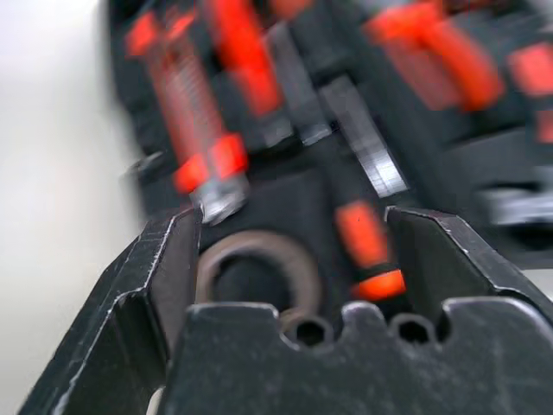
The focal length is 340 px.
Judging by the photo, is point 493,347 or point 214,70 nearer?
point 493,347

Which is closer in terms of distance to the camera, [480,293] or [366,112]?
[480,293]

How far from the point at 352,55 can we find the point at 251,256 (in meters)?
0.136

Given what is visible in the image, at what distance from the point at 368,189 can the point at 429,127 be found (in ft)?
0.165

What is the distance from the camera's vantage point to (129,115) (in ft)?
0.582

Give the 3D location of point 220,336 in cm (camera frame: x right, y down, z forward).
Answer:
(-0.8, 1.9, 4.9)

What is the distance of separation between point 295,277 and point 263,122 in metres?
0.084

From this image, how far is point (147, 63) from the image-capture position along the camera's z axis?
0.195 meters

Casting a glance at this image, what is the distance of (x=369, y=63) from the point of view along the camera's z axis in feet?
0.658

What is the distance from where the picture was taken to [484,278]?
0.061 meters

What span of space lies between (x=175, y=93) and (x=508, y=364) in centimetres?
18.2

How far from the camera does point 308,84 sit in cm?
19.8

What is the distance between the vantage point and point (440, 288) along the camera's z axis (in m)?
0.076

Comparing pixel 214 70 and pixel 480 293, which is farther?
pixel 214 70

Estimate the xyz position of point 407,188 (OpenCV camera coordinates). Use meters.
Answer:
(0.069, -0.008, 0.176)

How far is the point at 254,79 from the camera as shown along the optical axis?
19.7 cm

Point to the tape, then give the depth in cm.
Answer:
[258,258], 15.6 cm

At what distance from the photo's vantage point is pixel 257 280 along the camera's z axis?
153 millimetres
